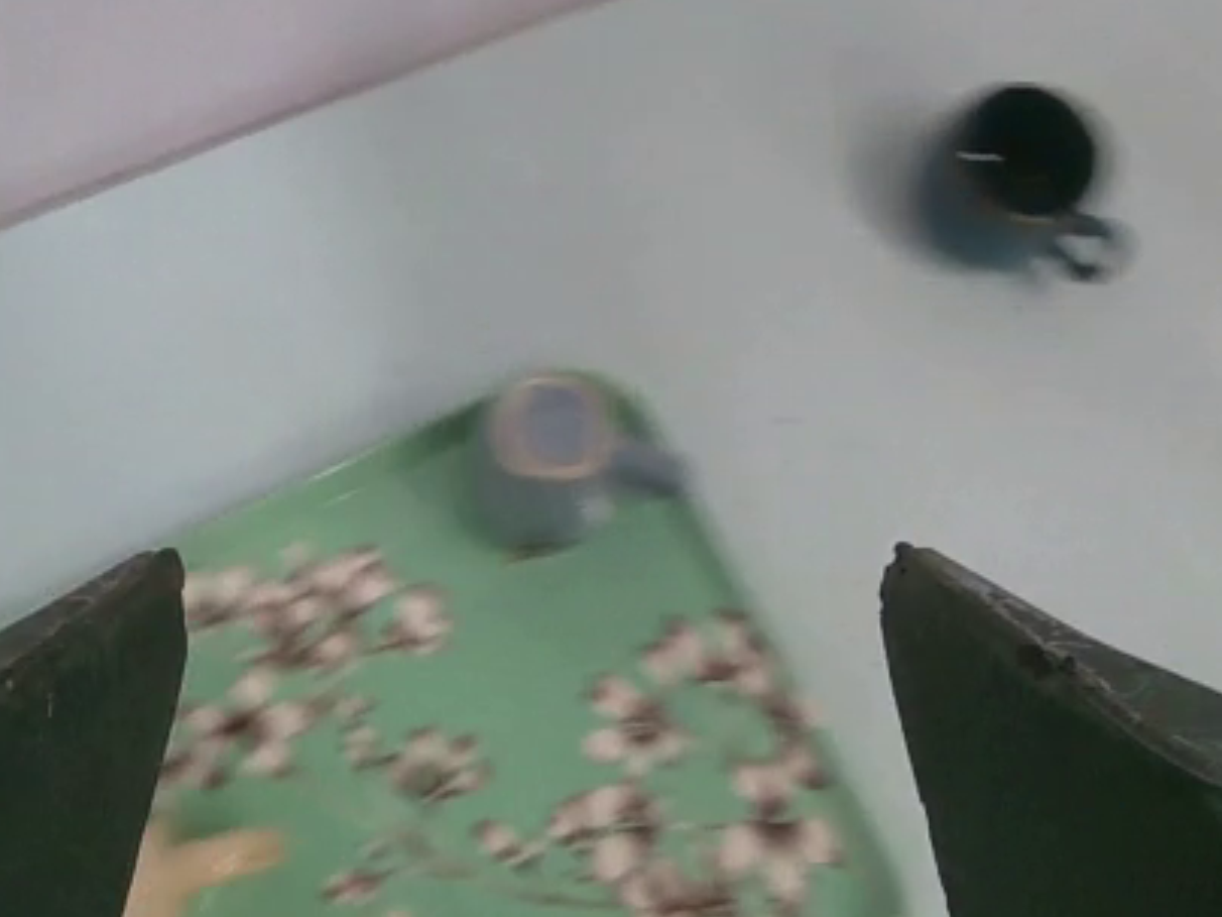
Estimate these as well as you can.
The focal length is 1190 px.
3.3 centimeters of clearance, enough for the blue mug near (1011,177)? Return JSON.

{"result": false}

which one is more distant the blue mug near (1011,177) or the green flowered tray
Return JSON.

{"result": "blue mug"}

